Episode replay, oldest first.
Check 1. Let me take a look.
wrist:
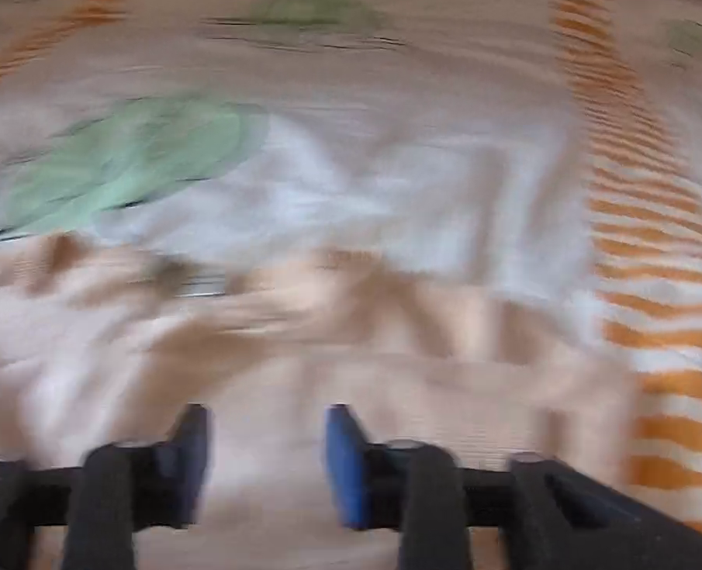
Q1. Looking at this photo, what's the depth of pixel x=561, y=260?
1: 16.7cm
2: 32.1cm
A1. 2

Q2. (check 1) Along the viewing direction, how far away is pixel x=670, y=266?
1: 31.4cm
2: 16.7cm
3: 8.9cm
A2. 1

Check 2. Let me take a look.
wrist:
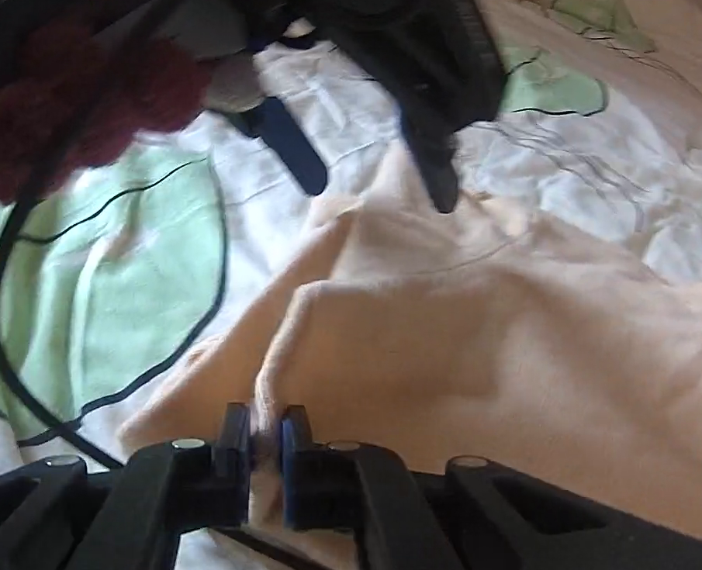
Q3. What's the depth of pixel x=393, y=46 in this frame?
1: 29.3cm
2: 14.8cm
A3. 2

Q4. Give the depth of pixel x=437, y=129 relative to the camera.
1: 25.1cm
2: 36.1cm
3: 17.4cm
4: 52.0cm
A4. 3

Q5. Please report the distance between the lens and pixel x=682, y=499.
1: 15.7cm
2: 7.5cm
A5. 1

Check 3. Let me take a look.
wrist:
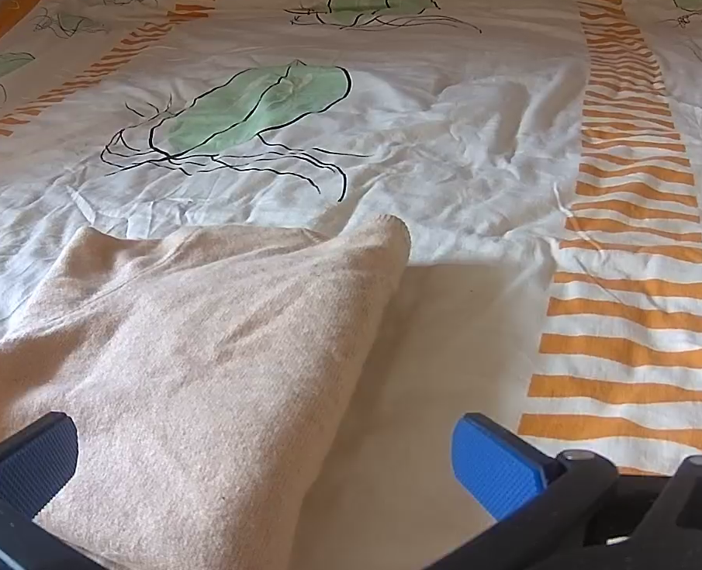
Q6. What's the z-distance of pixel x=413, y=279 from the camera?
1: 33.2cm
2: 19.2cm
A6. 1

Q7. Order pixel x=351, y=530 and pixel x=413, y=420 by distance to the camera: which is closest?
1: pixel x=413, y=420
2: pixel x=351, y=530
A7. 2

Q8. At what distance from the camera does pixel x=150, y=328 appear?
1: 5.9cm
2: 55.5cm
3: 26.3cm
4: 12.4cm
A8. 3

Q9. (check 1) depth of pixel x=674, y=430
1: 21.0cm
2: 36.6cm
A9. 1

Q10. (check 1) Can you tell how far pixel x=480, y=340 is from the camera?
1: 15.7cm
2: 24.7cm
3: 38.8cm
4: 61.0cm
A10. 2

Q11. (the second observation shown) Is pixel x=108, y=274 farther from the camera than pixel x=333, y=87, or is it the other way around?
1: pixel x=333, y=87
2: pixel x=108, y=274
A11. 1

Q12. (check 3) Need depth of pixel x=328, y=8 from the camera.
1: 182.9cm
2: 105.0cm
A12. 2

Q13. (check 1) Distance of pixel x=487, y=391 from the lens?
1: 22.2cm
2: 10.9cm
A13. 1

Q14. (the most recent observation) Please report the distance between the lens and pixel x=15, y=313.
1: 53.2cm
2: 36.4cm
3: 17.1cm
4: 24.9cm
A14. 2

